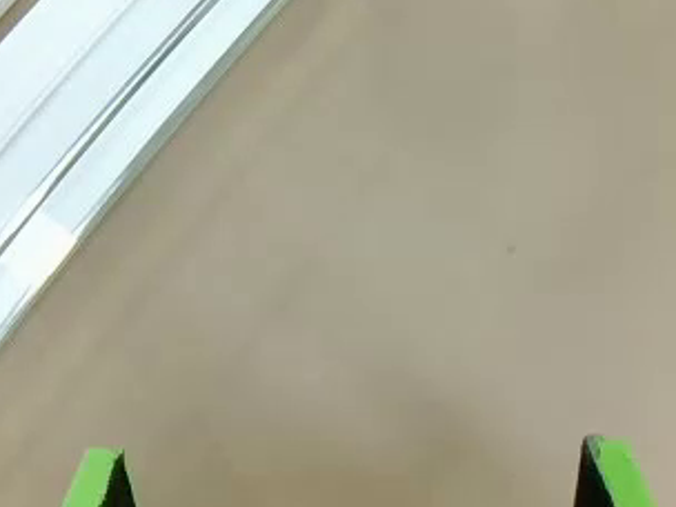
Query: If I'm looking through this camera, how far away is the surface at (x=470, y=494)?
1) 25.4 cm 2) 12.5 cm 3) 17.8 cm 4) 8.8 cm
Result: 1)
Query: How far away from the viewer does the surface at (x=632, y=294) sit?
1) 27.0 cm 2) 39.4 cm
Result: 1)
Query: From the camera, how far is the surface at (x=167, y=352)?
1) 24.9 cm 2) 51.9 cm
Result: 1)
Query: How far away from the viewer does the surface at (x=534, y=352) sit?
1) 26.3 cm 2) 39.5 cm
Result: 1)
Query: Given 37 cm, is the surface at (x=668, y=87) nearer the camera than that?
1) No 2) Yes
Result: 2)
Query: Is the surface at (x=583, y=414) less than 16 cm away from where the picture was taken?
1) No 2) Yes
Result: 1)
